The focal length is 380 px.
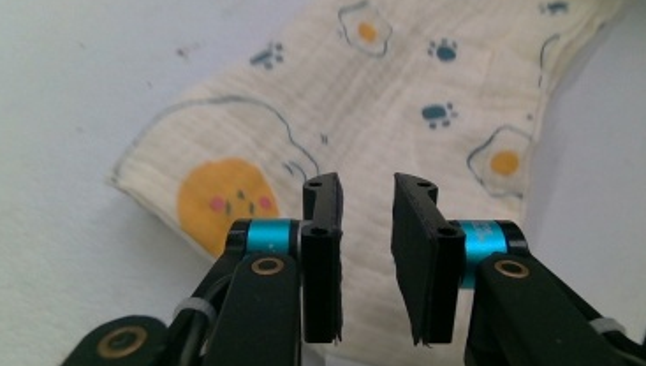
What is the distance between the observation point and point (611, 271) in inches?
5.34

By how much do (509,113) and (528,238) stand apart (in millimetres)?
54

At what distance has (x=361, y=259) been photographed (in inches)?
5.45

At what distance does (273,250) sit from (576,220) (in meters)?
0.13

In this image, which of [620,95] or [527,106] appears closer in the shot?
[527,106]

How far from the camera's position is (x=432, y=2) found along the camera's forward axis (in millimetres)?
216

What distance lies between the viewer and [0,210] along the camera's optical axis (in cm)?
15.3

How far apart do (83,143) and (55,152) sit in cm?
1.2

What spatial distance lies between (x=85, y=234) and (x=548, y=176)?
18.8 centimetres

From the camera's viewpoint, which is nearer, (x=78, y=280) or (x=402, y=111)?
(x=78, y=280)

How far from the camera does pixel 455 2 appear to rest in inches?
8.63

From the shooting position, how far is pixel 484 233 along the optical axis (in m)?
0.08

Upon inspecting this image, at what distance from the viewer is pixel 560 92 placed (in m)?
0.19

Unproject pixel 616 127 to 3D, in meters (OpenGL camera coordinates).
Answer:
(0.136, 0.026, -0.174)

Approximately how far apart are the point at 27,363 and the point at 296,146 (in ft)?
0.38

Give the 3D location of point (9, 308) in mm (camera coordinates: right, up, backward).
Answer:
(-107, -43, -131)

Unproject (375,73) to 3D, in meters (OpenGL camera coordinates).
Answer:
(0.026, 0.053, -0.185)

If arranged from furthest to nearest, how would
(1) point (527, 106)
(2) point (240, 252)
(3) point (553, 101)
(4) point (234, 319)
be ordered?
1. (3) point (553, 101)
2. (1) point (527, 106)
3. (2) point (240, 252)
4. (4) point (234, 319)

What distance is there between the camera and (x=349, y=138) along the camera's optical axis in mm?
169

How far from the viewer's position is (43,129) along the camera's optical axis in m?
0.18

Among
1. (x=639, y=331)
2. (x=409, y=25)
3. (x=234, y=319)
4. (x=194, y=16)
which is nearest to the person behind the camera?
(x=234, y=319)

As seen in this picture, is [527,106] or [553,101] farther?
[553,101]

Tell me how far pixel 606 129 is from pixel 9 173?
0.27m
